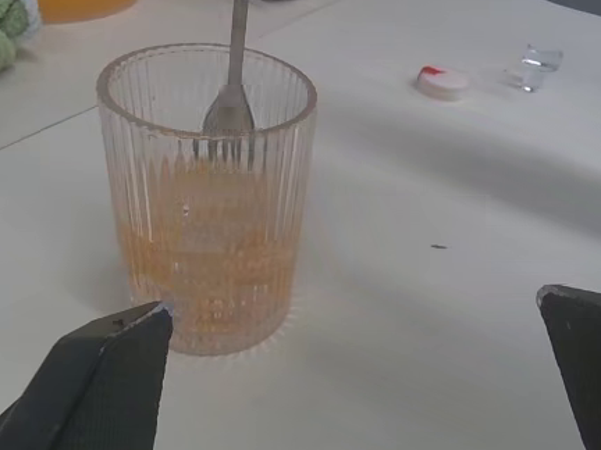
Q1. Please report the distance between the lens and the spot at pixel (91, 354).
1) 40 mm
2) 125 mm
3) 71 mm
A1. 3

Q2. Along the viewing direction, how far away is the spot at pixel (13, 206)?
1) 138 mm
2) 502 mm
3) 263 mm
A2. 3

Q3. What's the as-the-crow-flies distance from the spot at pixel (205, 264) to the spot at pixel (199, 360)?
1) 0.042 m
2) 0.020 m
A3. 1

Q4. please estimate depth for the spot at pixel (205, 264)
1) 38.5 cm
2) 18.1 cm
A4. 2

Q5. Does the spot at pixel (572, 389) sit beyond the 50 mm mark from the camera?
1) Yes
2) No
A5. 1

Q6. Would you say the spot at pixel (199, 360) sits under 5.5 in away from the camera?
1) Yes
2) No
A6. 2

